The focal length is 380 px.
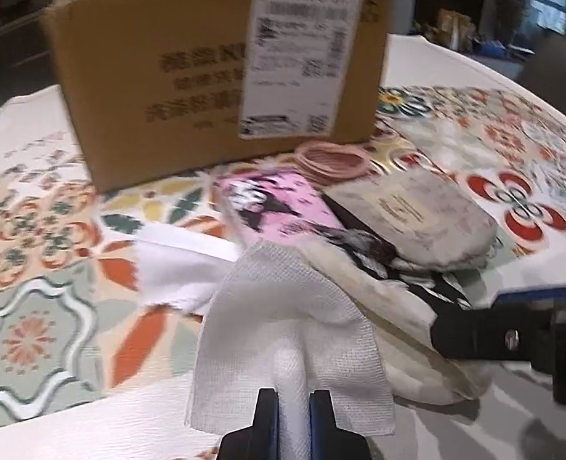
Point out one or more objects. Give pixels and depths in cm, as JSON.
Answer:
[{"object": "white gauze cloth", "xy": [292, 318], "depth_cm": 11.2}, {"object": "cardboard box", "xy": [224, 72], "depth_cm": 23.5}]

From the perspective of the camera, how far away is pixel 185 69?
0.734ft

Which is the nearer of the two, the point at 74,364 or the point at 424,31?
the point at 74,364

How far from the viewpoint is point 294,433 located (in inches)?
3.96

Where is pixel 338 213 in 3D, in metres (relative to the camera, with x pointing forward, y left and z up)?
(0.209, -0.030, 0.009)

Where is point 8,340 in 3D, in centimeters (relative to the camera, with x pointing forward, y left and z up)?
(17.0, 15.9, -5.4)

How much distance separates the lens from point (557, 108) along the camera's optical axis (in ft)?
1.653

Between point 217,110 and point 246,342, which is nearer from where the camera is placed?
point 246,342

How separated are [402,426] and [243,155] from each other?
0.714ft

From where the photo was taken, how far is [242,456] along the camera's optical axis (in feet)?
0.251

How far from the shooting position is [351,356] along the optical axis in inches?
4.39

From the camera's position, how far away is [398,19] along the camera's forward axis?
238.9 centimetres

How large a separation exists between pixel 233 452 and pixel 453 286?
0.127 m

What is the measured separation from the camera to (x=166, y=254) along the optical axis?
18.3 cm

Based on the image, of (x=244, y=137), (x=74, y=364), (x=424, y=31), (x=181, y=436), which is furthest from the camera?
(x=424, y=31)

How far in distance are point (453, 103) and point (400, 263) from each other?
1.138 feet

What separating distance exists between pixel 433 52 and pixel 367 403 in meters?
0.699

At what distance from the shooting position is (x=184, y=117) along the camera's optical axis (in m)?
0.247
